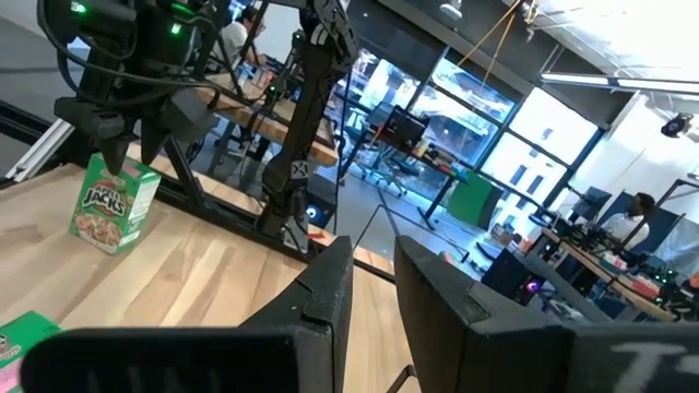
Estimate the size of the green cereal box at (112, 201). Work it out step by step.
Physical span ≈ 12.9 cm
Edges: (96, 246), (129, 158)
Span in pixels = √((129 - 96)² + (246 - 158)²) = 94 px
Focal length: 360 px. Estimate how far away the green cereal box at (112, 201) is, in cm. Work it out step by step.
Distance from the camera = focal length × physical span / span in pixels = 360 × 12.9 / 94 = 49.4 cm
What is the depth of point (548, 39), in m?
4.283
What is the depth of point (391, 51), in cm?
434.9
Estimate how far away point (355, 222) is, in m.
3.209
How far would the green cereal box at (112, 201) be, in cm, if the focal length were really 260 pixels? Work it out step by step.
Distance from the camera = focal length × physical span / span in pixels = 260 × 12.9 / 94 = 35.7 cm
